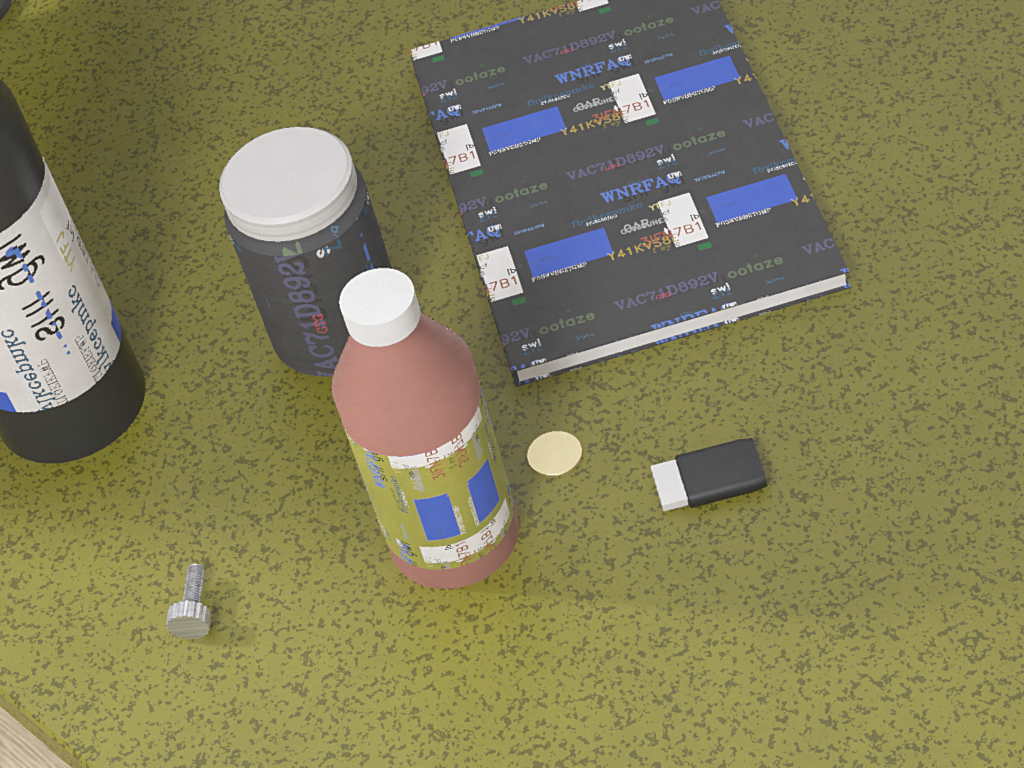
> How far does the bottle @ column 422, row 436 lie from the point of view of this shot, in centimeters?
In this image, the depth of the bottle @ column 422, row 436 is roughly 88.6 centimetres.
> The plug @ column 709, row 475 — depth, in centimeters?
The camera depth at the plug @ column 709, row 475 is 97.1 centimetres.
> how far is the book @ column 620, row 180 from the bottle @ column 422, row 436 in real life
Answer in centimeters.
The book @ column 620, row 180 lies at a distance from the bottle @ column 422, row 436 of about 25.8 centimetres.
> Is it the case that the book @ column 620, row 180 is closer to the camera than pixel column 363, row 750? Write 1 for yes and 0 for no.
0
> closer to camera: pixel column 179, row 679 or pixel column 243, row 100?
Between pixel column 179, row 679 and pixel column 243, row 100, the lens is nearest to pixel column 179, row 679.
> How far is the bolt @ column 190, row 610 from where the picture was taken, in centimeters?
The camera is separated from the bolt @ column 190, row 610 by 96.1 centimetres.
